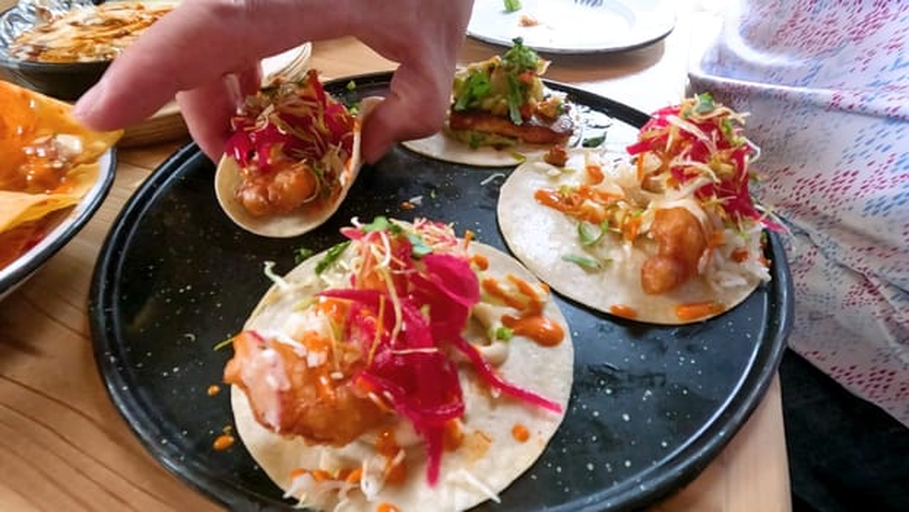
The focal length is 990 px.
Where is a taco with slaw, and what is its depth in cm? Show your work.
Location: (645, 220)
Opposite edges: (504, 237), (753, 205)
Size in pixels = sqrt((753 - 504)**2 + (237 - 205)**2) = 251 px
Real size ~ 11.8 cm
Depth = focal length * real size / size in pixels = 990 * 11.8 / 251 = 46.5 cm
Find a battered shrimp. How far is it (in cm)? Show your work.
Location: (301, 391)
Opposite edges: (233, 359), (379, 424)
Size in pixels = sqrt((379 - 233)**2 + (424 - 359)**2) = 160 px
Real size ~ 5.7 cm
Depth = focal length * real size / size in pixels = 990 * 5.7 / 160 = 35.3 cm
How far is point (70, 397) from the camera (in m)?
0.393
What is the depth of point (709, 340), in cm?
42.1
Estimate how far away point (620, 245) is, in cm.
46.9
